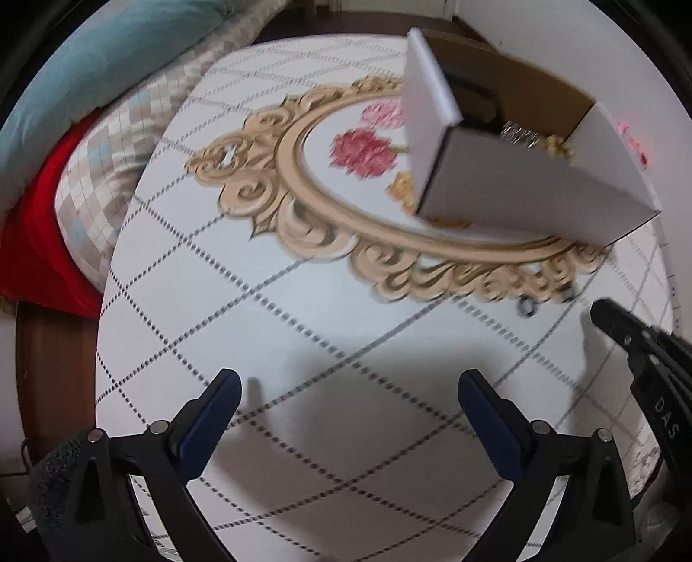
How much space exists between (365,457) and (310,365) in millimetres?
56

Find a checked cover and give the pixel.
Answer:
(108, 164)

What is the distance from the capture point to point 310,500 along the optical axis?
0.109m

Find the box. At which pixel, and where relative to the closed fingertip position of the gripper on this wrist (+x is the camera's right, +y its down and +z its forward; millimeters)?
(519, 207), offset (96, -83, -11)

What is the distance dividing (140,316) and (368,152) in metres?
0.185

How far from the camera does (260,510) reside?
0.107 meters

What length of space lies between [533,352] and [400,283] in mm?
91

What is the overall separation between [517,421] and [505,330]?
7.2 cm

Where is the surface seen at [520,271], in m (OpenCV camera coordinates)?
(0.105, -0.014, 0.137)

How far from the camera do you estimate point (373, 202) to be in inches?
5.84

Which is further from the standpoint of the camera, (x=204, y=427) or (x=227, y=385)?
(x=227, y=385)

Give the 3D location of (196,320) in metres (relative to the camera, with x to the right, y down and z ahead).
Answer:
(-0.086, 0.015, 0.133)

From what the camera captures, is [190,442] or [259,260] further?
[259,260]

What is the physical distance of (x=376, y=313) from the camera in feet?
0.436

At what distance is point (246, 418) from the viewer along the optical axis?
12.1 cm

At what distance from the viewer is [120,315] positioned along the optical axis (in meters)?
0.134

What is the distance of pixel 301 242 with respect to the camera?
0.143 metres

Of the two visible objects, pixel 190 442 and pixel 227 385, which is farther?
pixel 227 385

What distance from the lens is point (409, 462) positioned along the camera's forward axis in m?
0.114
